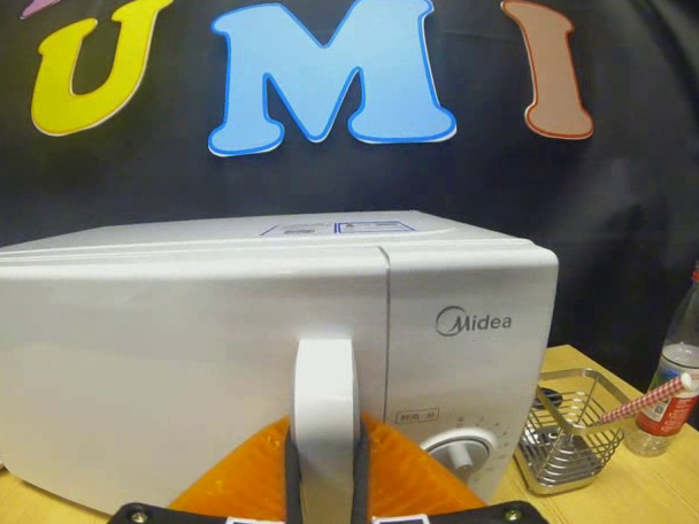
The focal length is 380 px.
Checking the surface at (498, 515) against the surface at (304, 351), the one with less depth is the surface at (498, 515).
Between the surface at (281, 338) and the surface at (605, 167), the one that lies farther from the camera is the surface at (605, 167).
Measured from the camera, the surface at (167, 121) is 48 cm away.
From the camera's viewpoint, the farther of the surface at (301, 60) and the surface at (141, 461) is the surface at (301, 60).
